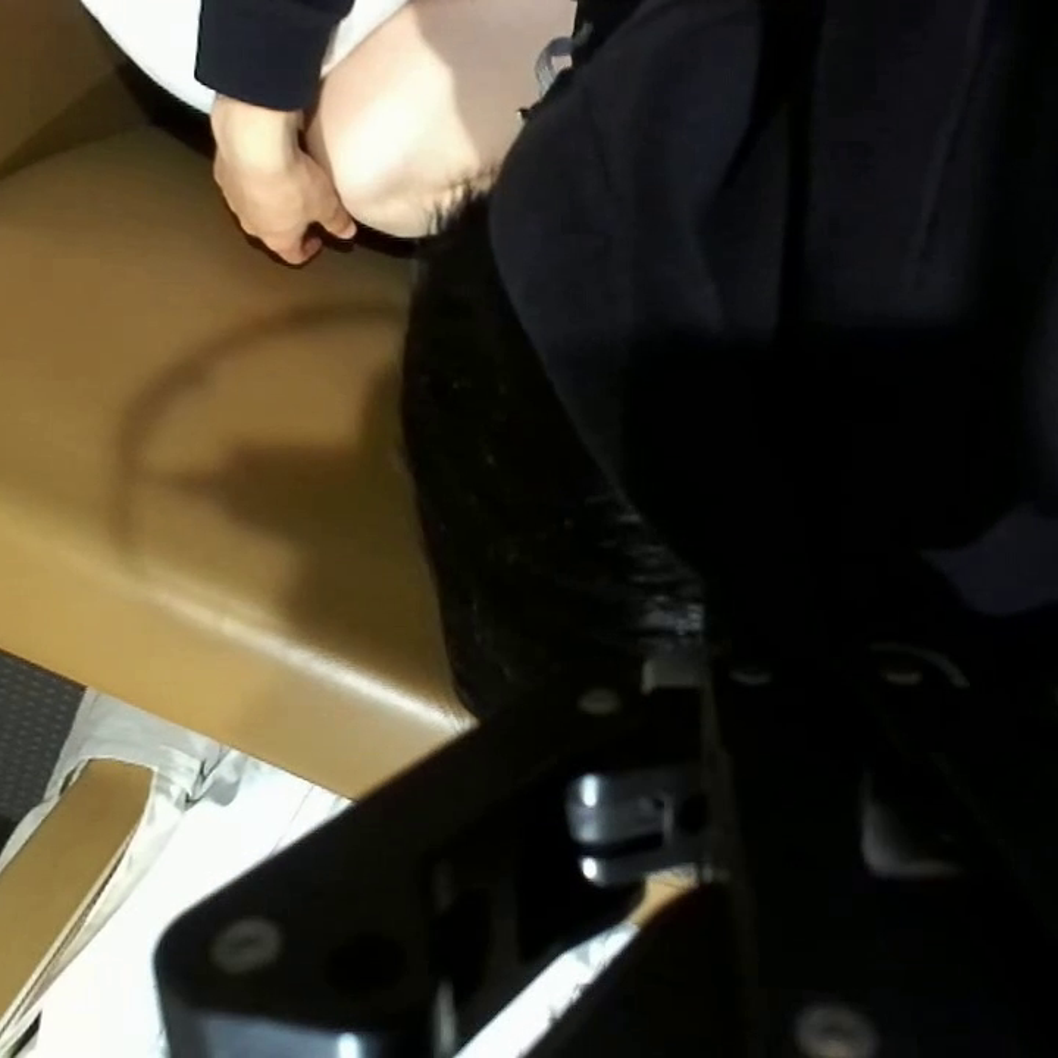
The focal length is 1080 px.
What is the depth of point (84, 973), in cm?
90.8
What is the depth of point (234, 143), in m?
0.676
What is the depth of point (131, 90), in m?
0.942
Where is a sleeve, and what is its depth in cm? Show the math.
Location: (259, 78)
Endpoints: (197, 55), (324, 55)
Size in the image = 324 - 197 = 127 px
Physical size: about 7.3 cm
Depth = focal length * physical size / size in the image = 1080 * 7.3 / 127 = 62.1 cm
